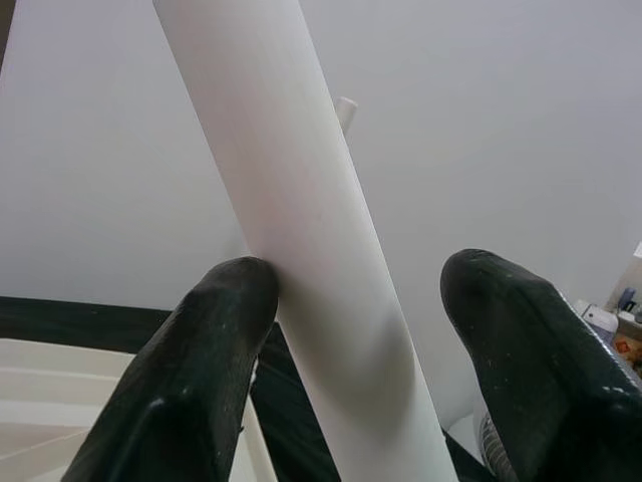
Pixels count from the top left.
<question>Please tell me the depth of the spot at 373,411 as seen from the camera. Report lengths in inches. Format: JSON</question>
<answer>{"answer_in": 3.8}</answer>
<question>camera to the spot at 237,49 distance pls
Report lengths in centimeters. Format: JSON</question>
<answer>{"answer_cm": 8.6}</answer>
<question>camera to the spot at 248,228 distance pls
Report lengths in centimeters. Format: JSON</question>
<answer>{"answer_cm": 10.0}</answer>
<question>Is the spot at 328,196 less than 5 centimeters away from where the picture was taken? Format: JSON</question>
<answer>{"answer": false}</answer>
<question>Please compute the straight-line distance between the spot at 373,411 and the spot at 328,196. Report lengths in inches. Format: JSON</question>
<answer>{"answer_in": 2.0}</answer>
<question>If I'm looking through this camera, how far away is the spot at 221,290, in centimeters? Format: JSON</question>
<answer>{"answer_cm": 7.5}</answer>
